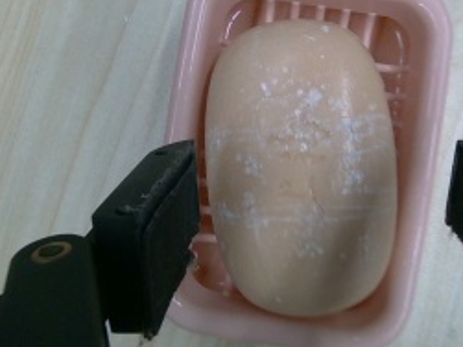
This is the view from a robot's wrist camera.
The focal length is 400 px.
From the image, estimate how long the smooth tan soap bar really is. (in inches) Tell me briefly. It's about 3.5in long.
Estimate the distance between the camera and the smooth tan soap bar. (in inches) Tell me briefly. 4.5in from the camera.
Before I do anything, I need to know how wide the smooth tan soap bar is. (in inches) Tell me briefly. 2.2in wide.
